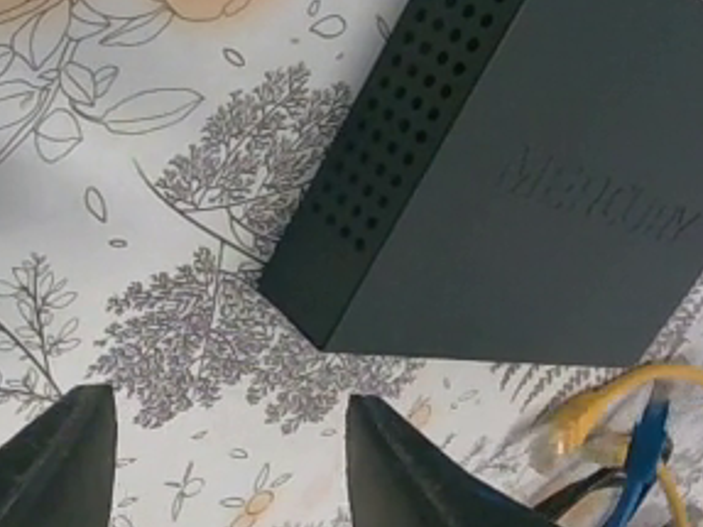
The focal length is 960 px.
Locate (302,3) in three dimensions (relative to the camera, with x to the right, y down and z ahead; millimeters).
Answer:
(-9, -48, 181)

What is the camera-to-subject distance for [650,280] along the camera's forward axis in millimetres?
292

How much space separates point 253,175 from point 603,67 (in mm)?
78

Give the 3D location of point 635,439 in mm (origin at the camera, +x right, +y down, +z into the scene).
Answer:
(121, 76, 428)

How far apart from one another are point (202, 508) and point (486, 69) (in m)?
0.14

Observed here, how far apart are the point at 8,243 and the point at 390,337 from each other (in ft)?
0.29

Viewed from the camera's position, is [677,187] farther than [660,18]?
Yes

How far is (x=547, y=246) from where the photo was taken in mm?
240

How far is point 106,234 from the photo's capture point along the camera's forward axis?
18.0 centimetres

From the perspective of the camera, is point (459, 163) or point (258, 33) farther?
point (459, 163)

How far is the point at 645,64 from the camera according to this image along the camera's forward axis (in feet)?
0.73

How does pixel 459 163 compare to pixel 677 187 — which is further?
pixel 677 187

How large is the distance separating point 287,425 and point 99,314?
3.27 inches

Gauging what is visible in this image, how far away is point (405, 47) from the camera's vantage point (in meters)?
0.20

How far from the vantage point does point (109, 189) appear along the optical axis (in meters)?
0.17

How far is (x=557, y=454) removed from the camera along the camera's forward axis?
0.40m

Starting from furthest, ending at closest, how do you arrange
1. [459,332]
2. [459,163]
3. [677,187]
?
[677,187]
[459,332]
[459,163]

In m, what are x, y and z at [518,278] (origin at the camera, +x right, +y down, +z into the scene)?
(0.040, 0.004, 0.239)

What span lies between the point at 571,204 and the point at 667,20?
46 mm

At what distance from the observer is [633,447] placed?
1.412ft

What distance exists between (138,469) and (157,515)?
0.074 feet

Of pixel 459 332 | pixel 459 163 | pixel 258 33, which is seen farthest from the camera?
pixel 459 332

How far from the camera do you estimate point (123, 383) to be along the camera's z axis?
0.680 ft
